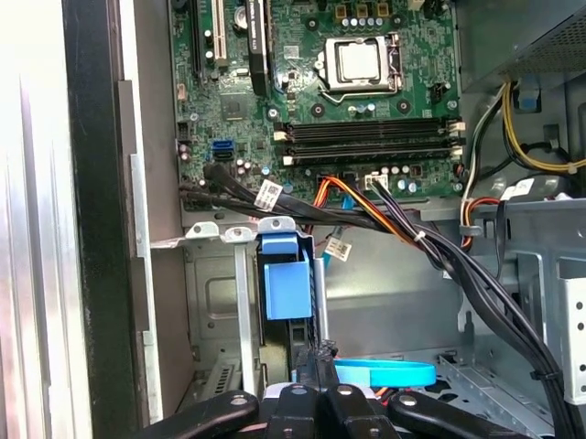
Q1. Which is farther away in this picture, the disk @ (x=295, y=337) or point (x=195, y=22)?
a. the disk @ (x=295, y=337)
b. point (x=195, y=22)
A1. b.

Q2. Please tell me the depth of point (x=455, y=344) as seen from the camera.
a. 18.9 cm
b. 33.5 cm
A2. b.

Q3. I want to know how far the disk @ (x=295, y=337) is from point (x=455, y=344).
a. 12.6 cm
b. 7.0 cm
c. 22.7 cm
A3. c.

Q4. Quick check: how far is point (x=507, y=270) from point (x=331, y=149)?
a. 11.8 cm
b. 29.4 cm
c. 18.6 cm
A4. c.

